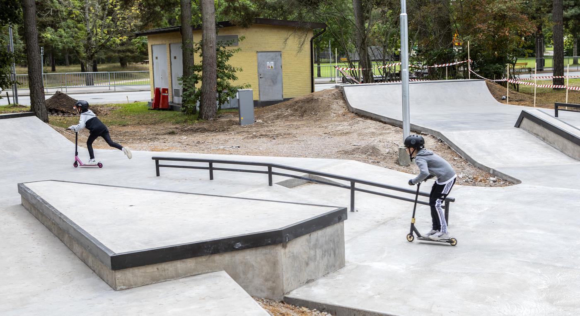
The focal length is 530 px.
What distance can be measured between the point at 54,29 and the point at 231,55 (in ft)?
127

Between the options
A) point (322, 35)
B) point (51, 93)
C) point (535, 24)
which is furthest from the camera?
point (322, 35)

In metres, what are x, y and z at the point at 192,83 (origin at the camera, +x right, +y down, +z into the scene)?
(-4.08, -3.15, 22.20)

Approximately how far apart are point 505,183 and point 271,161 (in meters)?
4.93

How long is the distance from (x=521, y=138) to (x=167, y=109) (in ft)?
58.7

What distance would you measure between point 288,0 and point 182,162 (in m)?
17.0

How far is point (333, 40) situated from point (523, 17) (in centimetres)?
3027

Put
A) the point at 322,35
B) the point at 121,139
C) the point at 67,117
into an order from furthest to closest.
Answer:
the point at 322,35, the point at 67,117, the point at 121,139

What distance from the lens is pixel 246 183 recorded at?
979 cm

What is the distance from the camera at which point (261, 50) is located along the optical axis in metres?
25.7

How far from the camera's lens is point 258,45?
25.6 metres

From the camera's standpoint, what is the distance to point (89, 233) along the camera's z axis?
5.29 meters

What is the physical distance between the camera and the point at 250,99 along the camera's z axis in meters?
19.8

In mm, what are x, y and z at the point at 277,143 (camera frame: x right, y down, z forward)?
(-365, -419, 15281)

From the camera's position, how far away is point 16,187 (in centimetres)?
931

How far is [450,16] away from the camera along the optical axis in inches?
1032

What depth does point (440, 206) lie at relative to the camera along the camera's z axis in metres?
6.94

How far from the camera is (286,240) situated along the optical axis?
17.0ft

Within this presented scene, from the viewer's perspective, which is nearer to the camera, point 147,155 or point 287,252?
point 287,252

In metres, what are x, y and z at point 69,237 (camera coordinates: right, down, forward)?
(-2.38, 0.86, 5.72)

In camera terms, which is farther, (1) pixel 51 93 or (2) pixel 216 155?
(1) pixel 51 93

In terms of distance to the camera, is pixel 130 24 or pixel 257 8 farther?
pixel 130 24

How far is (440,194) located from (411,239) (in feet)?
2.49
